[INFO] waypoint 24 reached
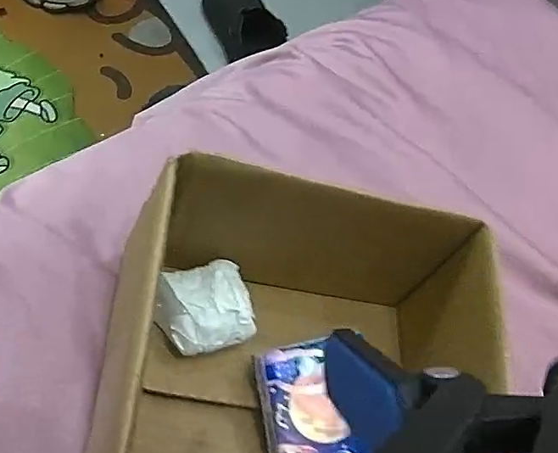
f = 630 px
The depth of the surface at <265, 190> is 0.275m.
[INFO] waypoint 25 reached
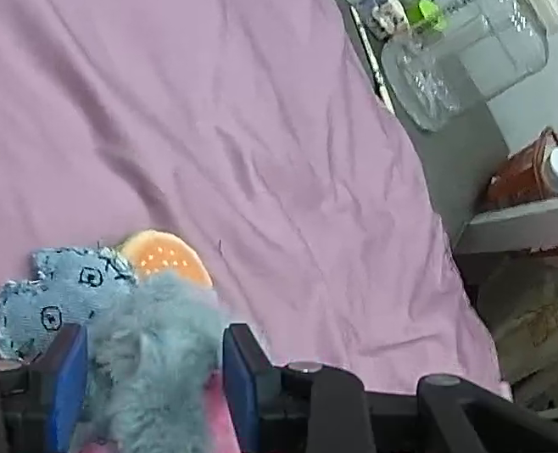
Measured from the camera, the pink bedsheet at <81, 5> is 0.312m away.
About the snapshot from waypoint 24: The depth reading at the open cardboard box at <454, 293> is 0.302m.
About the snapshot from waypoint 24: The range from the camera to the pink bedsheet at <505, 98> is 0.485m.
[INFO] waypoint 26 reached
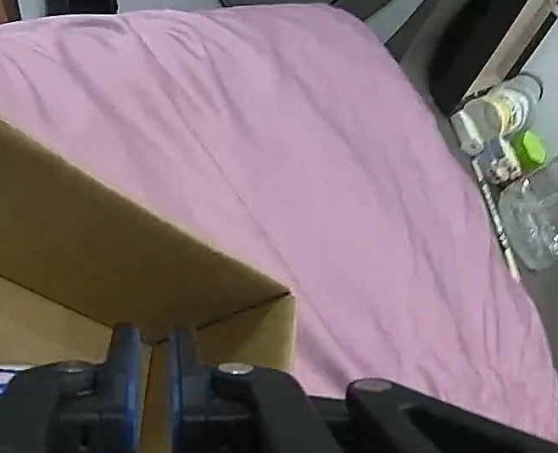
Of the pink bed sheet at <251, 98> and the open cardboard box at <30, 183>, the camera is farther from the pink bed sheet.
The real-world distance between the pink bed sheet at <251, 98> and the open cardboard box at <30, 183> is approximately 0.244m.
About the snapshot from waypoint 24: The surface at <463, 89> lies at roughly 0.476m from the camera.
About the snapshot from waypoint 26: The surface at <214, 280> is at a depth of 0.242m.
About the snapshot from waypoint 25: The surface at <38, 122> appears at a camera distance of 0.269m.
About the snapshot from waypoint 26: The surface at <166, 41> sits 0.391m from the camera.
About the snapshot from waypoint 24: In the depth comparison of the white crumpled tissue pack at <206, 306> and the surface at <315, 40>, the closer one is the white crumpled tissue pack at <206, 306>.
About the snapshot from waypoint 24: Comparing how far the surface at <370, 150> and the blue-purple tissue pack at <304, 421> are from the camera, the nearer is the blue-purple tissue pack at <304, 421>.
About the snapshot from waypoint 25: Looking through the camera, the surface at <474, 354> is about 0.499m away.
